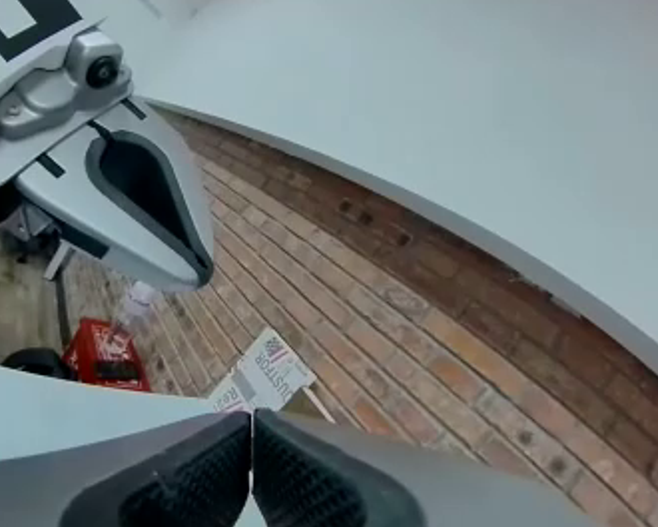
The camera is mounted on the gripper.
how far away is the point at x=294, y=290 from the camera in this shot -> 85.2 cm
how far away is the point at x=150, y=448 from the camera in this shot -> 6.4 cm
how far away is the point at x=407, y=94 from the camera in this shot -> 75.9 cm
how far away is the point at x=429, y=34 from the camera in this shot -> 81.7 cm
how far away is the point at x=274, y=110 from the camera in this shot -> 97.8 cm
how far away is the point at x=262, y=228 from the camera in this shot -> 99.4 cm
Distance between the point at x=429, y=34 and the point at x=150, y=448 please -> 112.9 cm
